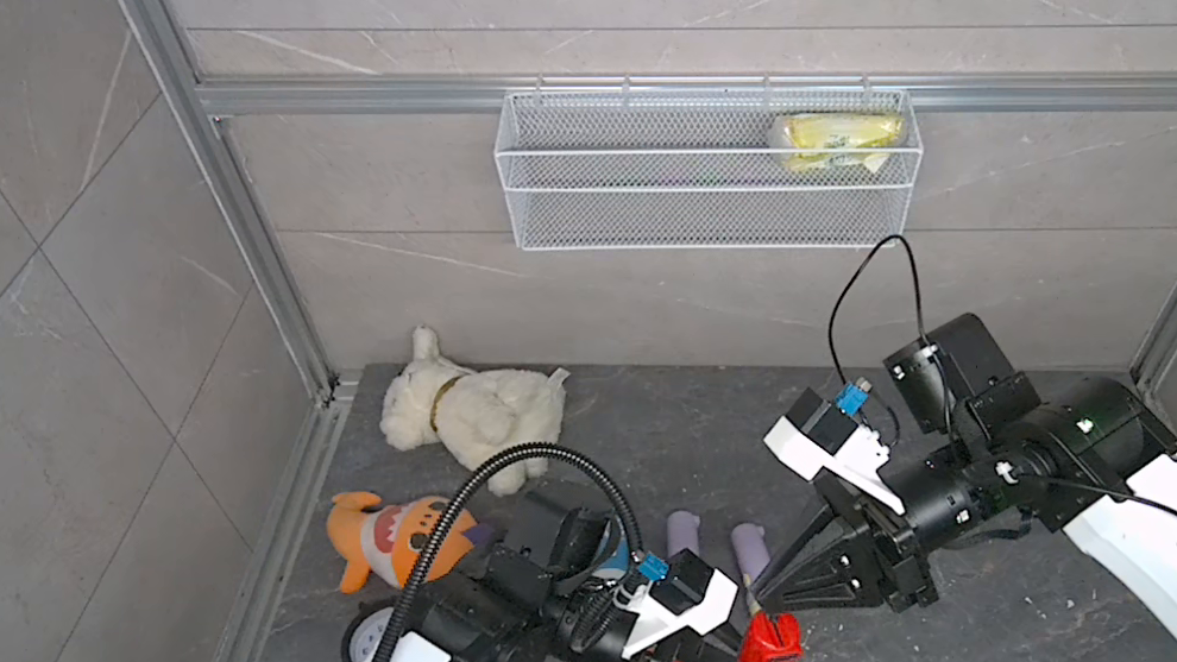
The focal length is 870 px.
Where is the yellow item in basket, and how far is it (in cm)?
(819, 139), 86.4 cm
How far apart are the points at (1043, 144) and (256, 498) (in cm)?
105.8
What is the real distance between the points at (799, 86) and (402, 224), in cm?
51.0
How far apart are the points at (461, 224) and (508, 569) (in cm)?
62.4
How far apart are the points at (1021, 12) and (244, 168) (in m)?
0.876
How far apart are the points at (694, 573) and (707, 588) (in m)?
0.013
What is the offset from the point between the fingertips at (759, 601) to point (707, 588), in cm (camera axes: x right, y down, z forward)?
-3.4, -1.1, -1.4
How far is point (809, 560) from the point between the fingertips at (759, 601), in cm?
4.9
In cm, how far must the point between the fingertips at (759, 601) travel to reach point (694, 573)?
4.9
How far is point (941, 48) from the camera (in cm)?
91.2
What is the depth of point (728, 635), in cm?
62.7
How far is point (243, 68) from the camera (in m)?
0.928
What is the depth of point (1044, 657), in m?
0.957
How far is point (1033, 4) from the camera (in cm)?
87.8
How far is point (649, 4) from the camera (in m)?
0.869
